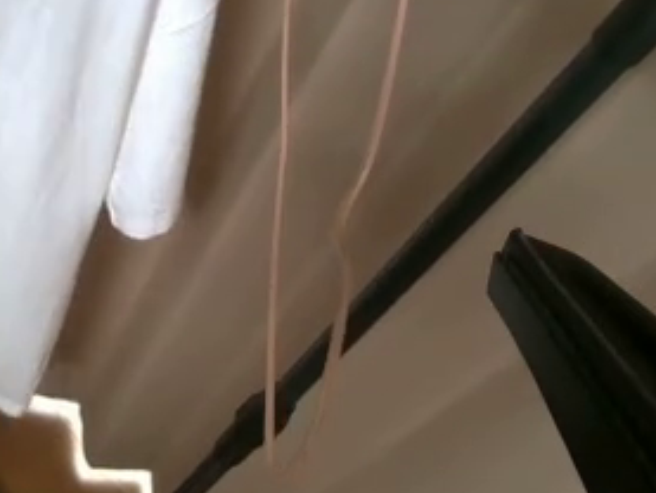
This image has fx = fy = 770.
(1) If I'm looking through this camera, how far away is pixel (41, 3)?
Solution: 565 mm
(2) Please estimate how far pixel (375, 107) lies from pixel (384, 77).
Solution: 30 mm
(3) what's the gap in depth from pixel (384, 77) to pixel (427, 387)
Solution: 142 mm
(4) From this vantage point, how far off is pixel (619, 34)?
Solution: 316 mm
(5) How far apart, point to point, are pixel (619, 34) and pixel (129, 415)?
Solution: 979 mm
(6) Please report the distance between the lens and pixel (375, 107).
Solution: 695 mm
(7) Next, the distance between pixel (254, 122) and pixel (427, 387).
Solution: 323 mm
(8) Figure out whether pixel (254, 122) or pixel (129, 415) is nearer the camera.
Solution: Pixel (254, 122)
